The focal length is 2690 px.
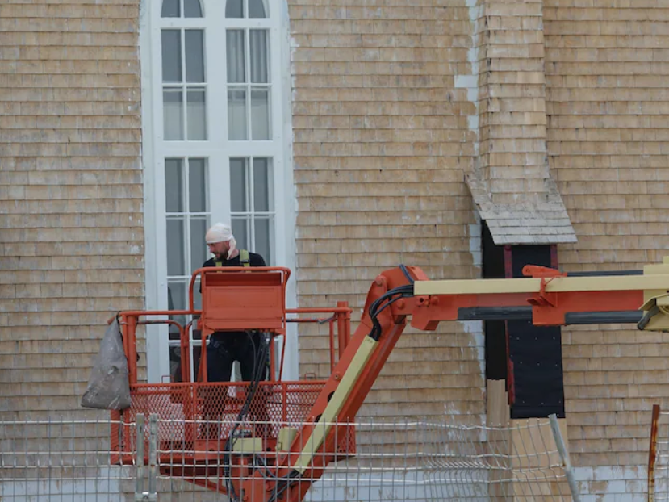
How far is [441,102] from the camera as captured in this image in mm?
24454

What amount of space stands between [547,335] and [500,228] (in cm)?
100

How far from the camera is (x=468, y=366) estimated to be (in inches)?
955

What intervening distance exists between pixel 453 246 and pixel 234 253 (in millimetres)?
4046

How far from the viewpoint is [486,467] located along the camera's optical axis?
16.9m

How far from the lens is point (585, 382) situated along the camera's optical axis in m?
24.3

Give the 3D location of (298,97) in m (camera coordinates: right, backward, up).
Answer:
(-0.32, -24.11, 1.38)

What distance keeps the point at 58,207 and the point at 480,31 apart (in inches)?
165

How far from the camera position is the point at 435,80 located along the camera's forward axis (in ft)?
80.3

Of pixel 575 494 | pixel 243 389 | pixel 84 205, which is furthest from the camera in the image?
pixel 84 205

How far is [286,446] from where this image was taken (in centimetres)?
1821

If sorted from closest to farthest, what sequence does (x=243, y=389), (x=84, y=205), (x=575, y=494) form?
1. (x=575, y=494)
2. (x=243, y=389)
3. (x=84, y=205)

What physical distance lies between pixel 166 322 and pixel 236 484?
1.34 metres

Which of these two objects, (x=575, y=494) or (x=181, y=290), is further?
(x=181, y=290)

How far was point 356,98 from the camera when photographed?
24.2 m

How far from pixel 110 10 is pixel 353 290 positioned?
3.28 meters

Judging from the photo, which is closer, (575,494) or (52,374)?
(575,494)

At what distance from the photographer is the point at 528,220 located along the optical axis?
23.3 meters

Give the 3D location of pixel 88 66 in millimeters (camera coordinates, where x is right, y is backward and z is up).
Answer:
(-2147, -23480, 1609)

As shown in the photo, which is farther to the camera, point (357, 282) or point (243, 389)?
point (357, 282)

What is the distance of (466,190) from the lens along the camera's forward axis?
960 inches

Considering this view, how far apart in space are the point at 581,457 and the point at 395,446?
1945 millimetres

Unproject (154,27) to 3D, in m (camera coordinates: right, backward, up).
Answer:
(-1.59, -23.78, 1.97)
